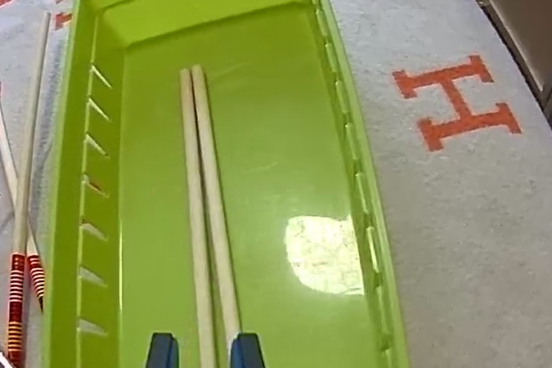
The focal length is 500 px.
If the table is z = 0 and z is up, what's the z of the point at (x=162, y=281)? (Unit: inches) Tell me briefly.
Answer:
Relative to the table, the height of the point at (x=162, y=281) is 0.0 inches.
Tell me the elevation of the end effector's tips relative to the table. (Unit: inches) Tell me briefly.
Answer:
The tool tip's height over the table is 2.4 inches.
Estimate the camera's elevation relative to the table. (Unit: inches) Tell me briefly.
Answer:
The camera is 7.4 inches above the table.
